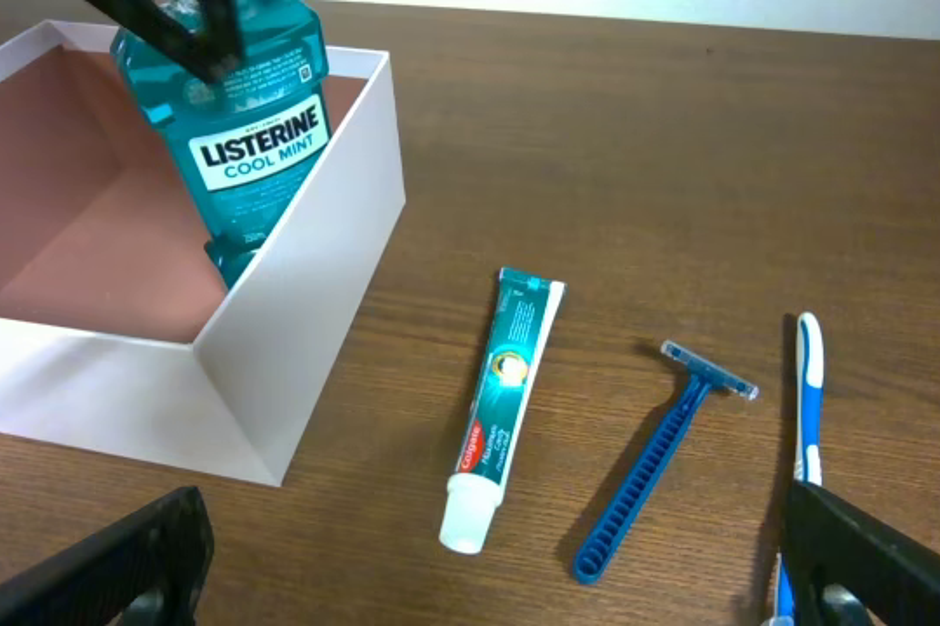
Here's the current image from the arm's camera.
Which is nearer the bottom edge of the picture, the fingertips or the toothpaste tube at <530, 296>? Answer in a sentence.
The fingertips are nearer the bottom of the picture than the toothpaste tube at <530, 296>.
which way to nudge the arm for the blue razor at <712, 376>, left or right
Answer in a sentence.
Relative to the end effector, the blue razor at <712, 376> falls on the right.
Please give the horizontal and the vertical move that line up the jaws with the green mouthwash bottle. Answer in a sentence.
The alignment correction needed for the green mouthwash bottle in the tool frame is 3.7 in left and 1.8 in up.
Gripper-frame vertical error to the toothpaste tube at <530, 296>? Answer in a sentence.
For the arm to point straight at the toothpaste tube at <530, 296>, its up/down shift in the tool frame is 1.6 in down.
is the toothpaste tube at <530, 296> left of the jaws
No
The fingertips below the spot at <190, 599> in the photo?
No.
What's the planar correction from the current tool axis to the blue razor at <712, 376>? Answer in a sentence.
The alignment correction needed for the blue razor at <712, 376> in the tool frame is 4.1 in right and 2.4 in down.
